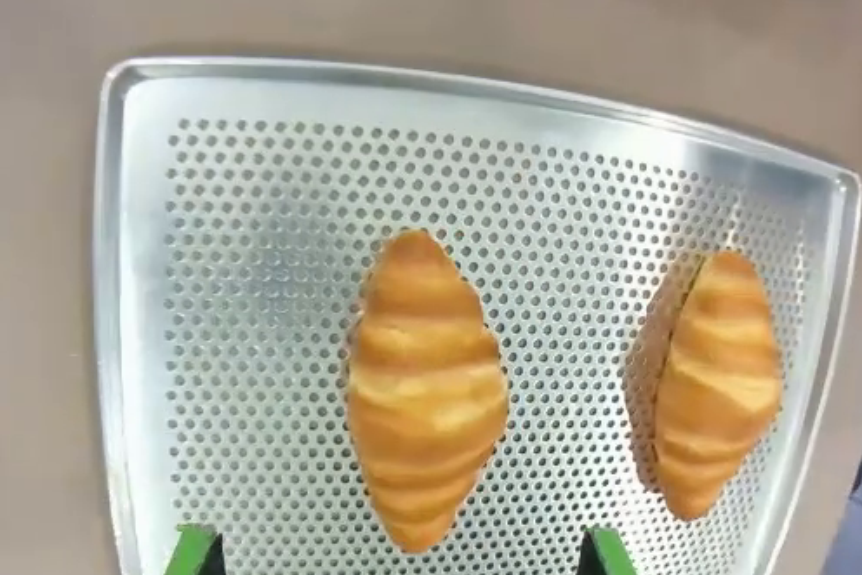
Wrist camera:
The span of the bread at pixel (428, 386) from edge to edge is 6.5 centimeters.
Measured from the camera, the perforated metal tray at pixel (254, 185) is 25.3 centimeters away.
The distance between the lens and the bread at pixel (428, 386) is 24.5 centimeters.
